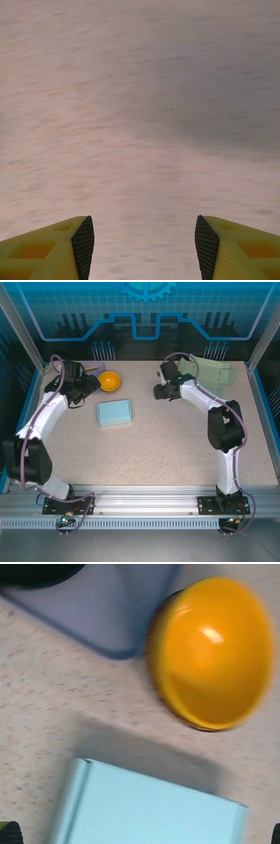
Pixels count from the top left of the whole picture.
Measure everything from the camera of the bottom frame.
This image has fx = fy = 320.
Where's the lavender tray located at column 118, row 590 relative to the claw, left or right?
A. left B. right
A
In the wrist-mounted camera's picture, how far above or below the tool's aim does the lavender tray located at column 118, row 590 appear?
A. up: 0.047 meters B. down: 0.047 meters
A
How far past the fingertips, in the pointing direction, is the lavender tray located at column 118, row 590?
A. 0.243 meters B. 0.433 meters
A
